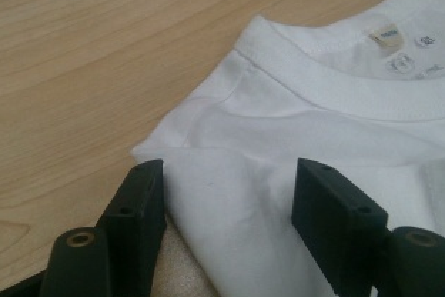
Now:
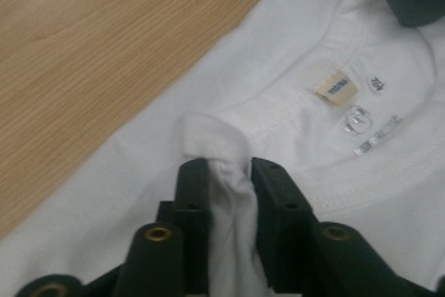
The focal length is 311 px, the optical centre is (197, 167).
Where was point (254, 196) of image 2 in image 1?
moved
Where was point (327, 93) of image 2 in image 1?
moved
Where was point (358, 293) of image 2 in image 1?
on the gripper
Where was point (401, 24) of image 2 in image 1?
out of view
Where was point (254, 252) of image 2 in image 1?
moved
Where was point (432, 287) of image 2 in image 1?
out of view
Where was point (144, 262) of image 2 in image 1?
on the gripper
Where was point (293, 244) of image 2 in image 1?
on the gripper
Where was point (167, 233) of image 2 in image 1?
on the gripper
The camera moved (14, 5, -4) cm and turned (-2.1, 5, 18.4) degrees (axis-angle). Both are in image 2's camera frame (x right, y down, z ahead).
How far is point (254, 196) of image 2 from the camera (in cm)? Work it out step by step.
Match in image 1: it moved, so can't triangulate
Depth ≈ 9.3 cm
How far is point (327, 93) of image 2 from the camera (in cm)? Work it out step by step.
Match in image 1: it moved, so can't triangulate
Depth ≈ 11.4 cm
